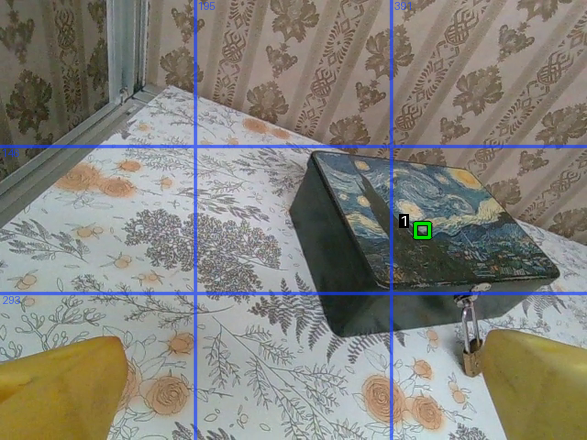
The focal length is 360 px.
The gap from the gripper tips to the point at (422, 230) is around 28.1 centimeters.
